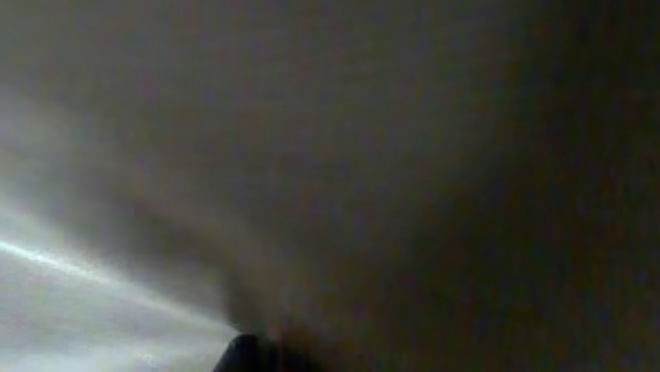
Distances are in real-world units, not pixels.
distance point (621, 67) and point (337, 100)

2.8 centimetres

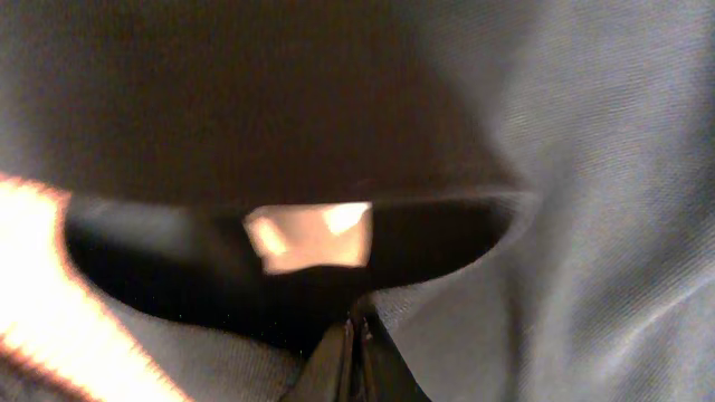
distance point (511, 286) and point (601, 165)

4.5 centimetres

